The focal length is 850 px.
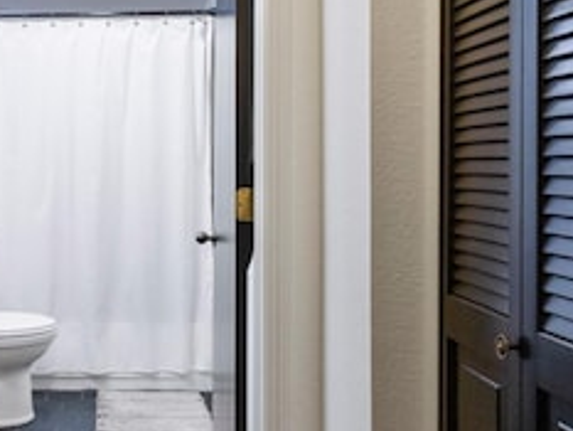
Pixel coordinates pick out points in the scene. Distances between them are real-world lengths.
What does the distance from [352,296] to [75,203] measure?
2853 millimetres

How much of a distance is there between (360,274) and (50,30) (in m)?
3.07

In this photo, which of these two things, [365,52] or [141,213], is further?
[141,213]

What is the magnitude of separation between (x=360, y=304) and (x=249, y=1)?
0.97 metres

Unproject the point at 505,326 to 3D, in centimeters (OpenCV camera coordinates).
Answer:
(34, 17, 141)

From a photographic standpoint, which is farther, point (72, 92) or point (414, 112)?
point (72, 92)

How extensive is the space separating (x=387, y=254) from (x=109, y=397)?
2.88 meters

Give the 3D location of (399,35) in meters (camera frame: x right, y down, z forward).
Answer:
(0.21, -0.34, 1.65)

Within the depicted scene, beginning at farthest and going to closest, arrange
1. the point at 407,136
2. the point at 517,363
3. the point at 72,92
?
1. the point at 72,92
2. the point at 407,136
3. the point at 517,363

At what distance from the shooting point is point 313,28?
6.85 ft

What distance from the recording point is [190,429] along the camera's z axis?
375 cm

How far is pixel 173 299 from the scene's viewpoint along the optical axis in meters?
4.47

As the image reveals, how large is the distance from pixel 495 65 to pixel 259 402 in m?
1.12

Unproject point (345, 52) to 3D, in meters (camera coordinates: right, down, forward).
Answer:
(0.12, -0.35, 1.84)

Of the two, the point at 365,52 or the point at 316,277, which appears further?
the point at 316,277

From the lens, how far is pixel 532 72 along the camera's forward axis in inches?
51.6

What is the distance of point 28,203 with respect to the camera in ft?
14.2

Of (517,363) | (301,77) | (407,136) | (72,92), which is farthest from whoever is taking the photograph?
(72,92)

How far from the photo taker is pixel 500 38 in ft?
4.72

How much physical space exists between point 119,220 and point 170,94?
0.71 metres

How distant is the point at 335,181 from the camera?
1.95 meters

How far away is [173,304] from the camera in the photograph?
14.7 ft

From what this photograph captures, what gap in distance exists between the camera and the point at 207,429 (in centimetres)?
378
